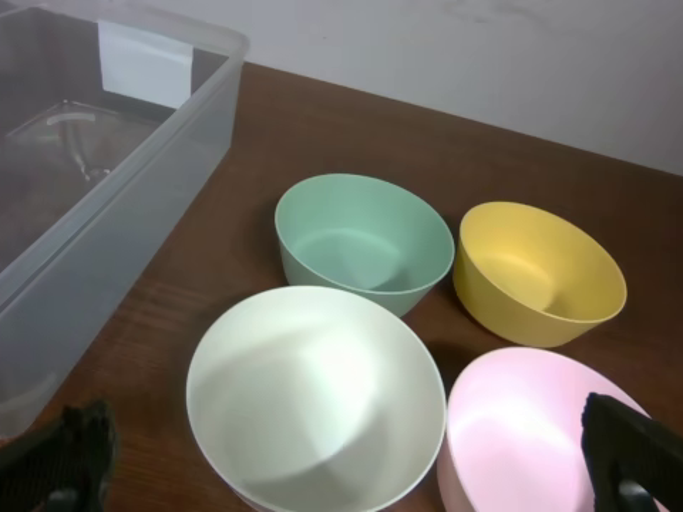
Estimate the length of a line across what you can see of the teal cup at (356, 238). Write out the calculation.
Physical size ~ 12.1 cm
Edges: (276, 215), (449, 265)
Size in the image = sqrt((449 - 276)**2 + (265 - 215)**2) = 180 px
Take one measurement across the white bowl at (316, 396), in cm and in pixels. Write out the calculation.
Physical size ~ 12.0 cm
Edges: (187, 398), (444, 398)
Size in the image = 444 - 187 = 257 px
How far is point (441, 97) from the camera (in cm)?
57.8
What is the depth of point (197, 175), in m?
0.34
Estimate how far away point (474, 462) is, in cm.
24.9
